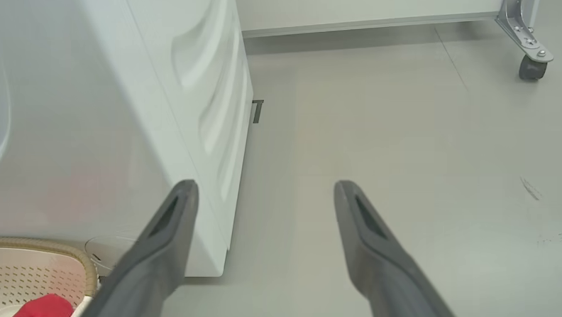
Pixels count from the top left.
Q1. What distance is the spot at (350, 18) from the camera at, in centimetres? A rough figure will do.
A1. Roughly 88 cm from the viewpoint.

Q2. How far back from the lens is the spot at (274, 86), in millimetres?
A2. I'd say 873 mm.

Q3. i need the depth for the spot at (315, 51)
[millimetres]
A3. It's 981 mm away.

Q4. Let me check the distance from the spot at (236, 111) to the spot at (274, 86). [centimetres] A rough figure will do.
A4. Approximately 27 cm.

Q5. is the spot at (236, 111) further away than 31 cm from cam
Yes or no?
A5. Yes

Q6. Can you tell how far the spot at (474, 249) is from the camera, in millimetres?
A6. The depth is 486 mm.

